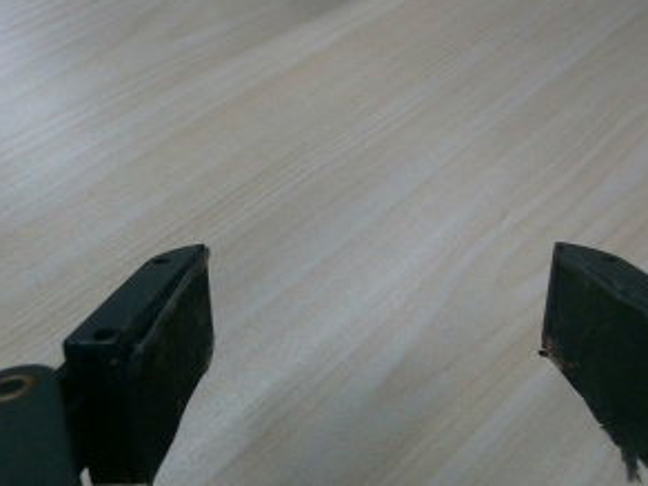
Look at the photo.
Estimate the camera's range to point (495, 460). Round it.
Looks like 12 centimeters.
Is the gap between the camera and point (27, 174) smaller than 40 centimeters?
yes
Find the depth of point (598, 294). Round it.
8 centimeters from the camera.
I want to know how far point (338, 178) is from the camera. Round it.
17 centimeters.
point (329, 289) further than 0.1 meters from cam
yes
